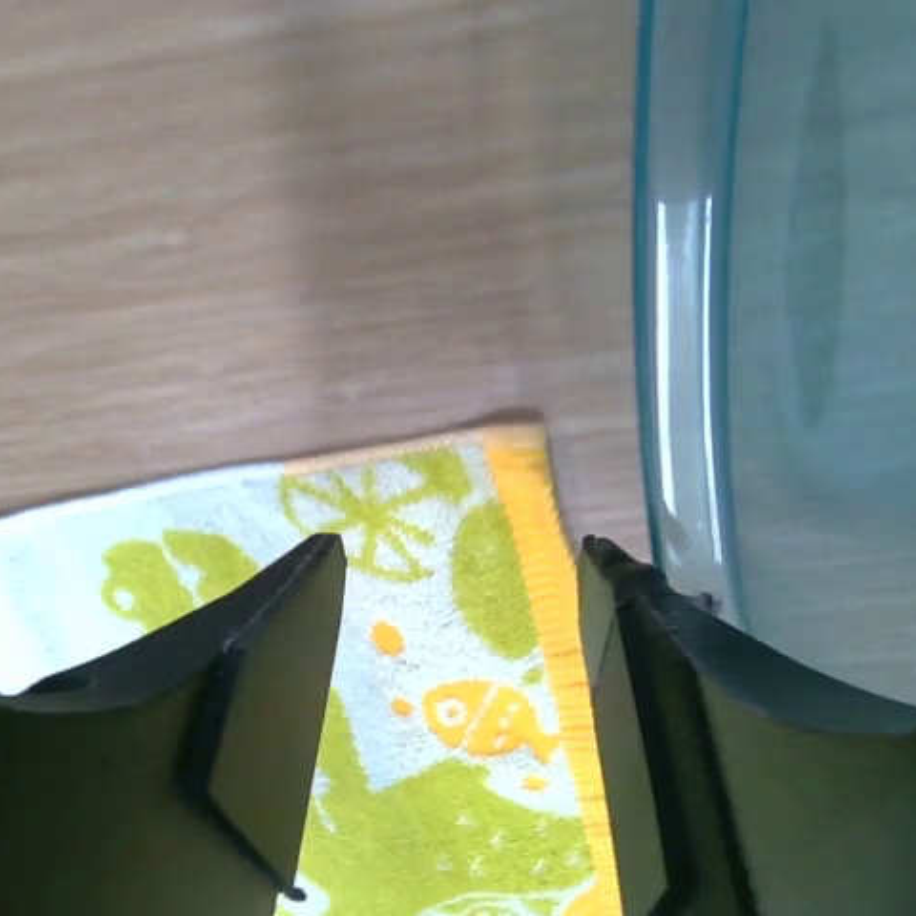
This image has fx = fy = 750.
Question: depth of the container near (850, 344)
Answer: 195 millimetres.

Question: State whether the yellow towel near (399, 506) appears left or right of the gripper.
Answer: Left.

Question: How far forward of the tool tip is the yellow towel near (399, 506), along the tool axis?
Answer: 48 millimetres.

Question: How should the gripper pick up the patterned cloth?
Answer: Pinch a corner and lift gently.

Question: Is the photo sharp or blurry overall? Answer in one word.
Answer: Blurry

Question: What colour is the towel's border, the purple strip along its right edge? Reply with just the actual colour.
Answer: Orange

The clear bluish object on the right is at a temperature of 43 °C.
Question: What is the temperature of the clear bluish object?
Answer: Its temperature is 43 °C.

